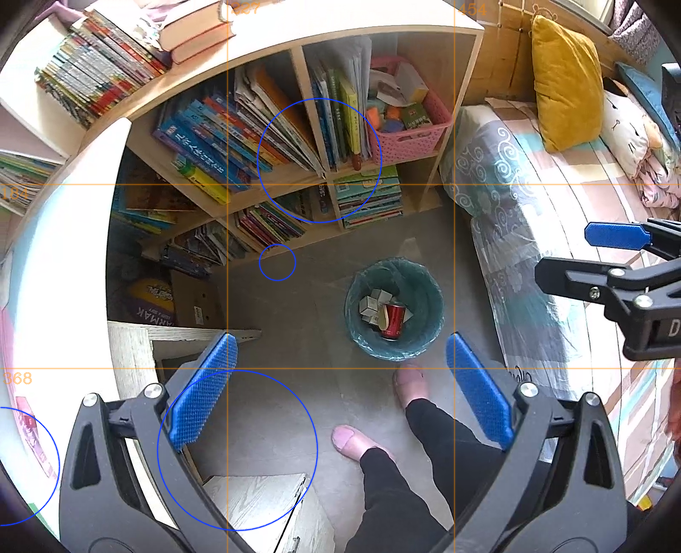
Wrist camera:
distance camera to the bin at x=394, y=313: 76 cm
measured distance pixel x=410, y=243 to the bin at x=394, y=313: 29 cm
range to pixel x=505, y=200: 53 cm
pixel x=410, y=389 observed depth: 77 cm
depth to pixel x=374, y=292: 81 cm
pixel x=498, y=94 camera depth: 54 cm
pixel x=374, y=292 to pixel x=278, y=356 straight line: 40 cm
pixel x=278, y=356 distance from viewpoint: 86 cm
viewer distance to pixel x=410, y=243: 93 cm
